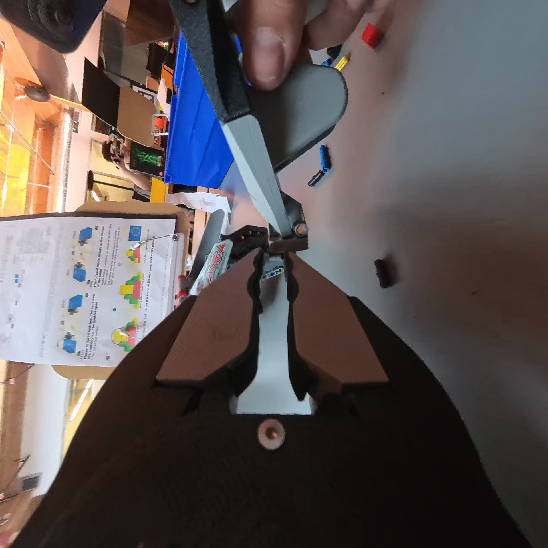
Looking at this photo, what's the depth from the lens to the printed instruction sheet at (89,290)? roughly 43.9 cm
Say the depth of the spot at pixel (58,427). roughly 479.8 cm
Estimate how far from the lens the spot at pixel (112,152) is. roughly 197.9 cm
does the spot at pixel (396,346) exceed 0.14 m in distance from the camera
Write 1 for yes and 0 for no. 0
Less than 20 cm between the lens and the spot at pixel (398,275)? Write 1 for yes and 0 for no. 1
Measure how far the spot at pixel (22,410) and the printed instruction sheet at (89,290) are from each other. roughly 693.6 cm
